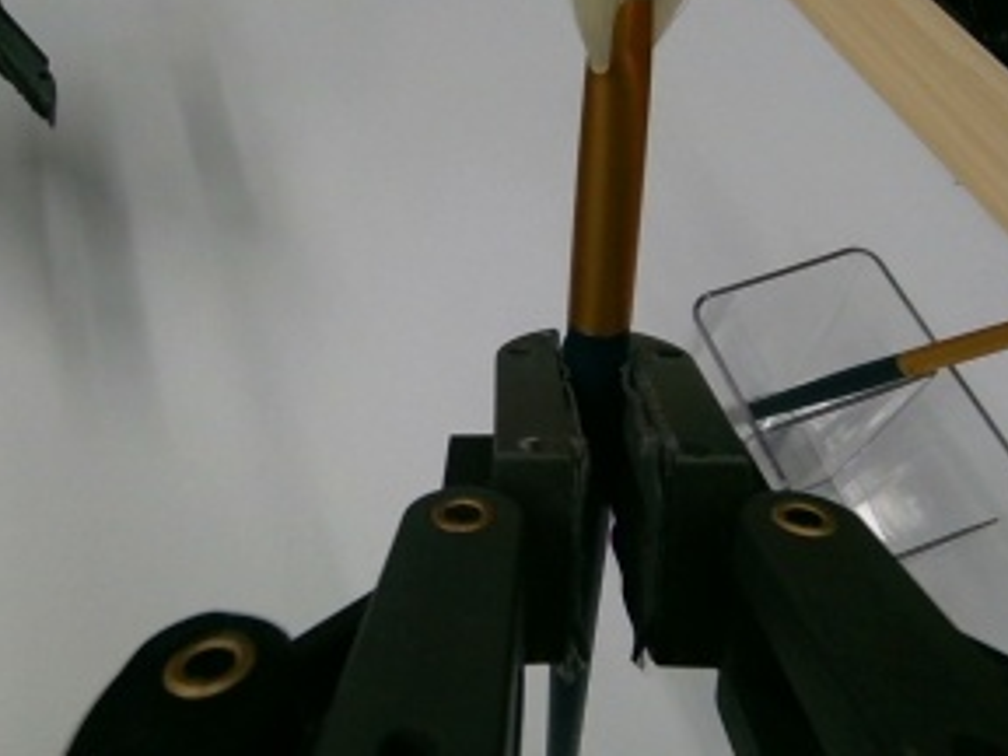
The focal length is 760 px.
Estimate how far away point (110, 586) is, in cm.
29.4
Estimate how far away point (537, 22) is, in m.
0.438
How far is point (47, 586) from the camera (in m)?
0.296
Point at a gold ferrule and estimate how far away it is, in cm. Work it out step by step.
Location: (617, 89)
Edge pixels: (598, 335), (624, 0)
Span in pixels = √((624 − 598)² + (335 − 0)²) = 336 px
True span ≈ 3.8 cm
Depth = focal length × true span ÷ span in pixels = 760 × 3.8 ÷ 336 = 8.6 cm
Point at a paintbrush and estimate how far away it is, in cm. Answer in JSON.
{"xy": [869, 379], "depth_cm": 22.2}
